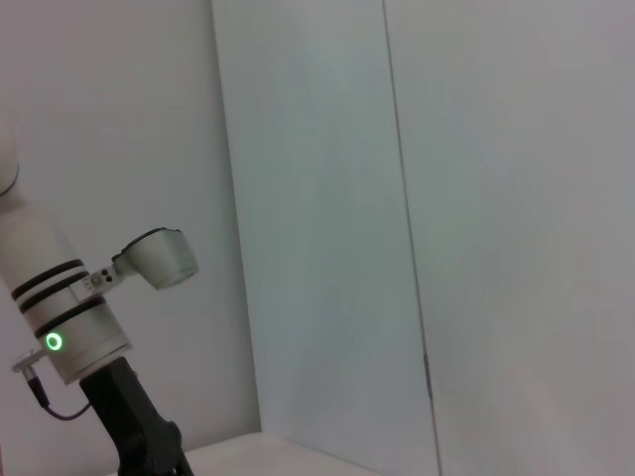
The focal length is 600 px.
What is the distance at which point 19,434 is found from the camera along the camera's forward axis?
2.587 ft

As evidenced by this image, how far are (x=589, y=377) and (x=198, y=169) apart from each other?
0.660 m

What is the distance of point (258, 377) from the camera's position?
0.894 m

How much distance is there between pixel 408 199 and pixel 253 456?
447mm

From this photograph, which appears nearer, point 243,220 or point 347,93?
point 347,93

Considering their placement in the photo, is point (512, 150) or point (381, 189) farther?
point (381, 189)

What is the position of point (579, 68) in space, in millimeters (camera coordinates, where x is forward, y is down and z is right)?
(400, -113, 169)

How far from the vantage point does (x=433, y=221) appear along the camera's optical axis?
0.534 m

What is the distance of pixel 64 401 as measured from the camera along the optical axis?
824 millimetres

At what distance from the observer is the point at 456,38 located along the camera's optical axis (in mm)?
490

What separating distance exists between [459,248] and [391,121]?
0.143 m

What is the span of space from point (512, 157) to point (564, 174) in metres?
0.046

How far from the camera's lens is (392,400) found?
2.013 feet

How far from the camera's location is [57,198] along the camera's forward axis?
0.818 meters

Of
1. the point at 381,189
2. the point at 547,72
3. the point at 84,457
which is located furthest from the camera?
the point at 84,457

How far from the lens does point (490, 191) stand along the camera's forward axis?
0.476m

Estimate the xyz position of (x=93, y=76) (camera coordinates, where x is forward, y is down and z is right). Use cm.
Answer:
(84.5, -22.7, -32.1)

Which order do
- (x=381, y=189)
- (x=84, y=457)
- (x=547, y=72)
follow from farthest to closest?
(x=84, y=457) > (x=381, y=189) > (x=547, y=72)

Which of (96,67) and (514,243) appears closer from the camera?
(514,243)

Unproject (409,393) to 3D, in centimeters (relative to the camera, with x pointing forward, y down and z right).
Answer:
(59.0, 15.1, 8.3)

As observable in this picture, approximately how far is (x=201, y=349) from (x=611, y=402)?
0.637 metres

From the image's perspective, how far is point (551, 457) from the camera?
45.5 cm

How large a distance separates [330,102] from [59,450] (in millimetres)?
585
